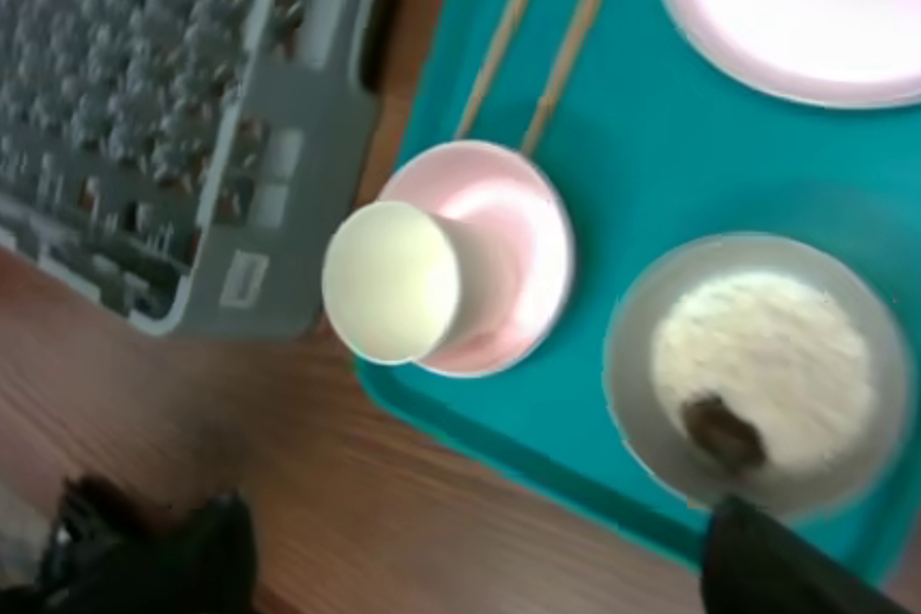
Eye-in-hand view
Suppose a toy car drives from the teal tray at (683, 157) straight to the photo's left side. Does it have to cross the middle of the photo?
yes

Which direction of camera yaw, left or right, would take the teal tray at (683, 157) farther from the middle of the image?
left

